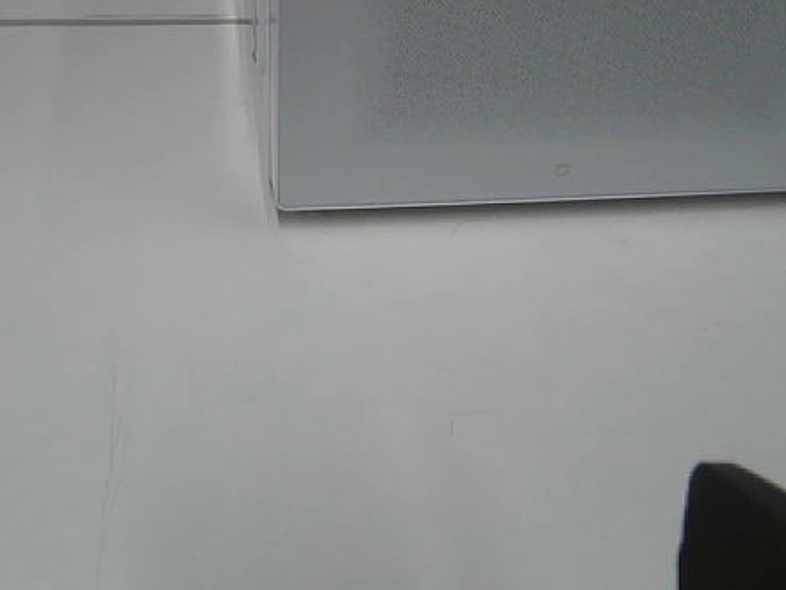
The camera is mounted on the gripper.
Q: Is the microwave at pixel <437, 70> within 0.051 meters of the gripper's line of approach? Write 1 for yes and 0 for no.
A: 0
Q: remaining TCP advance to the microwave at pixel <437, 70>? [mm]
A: 381
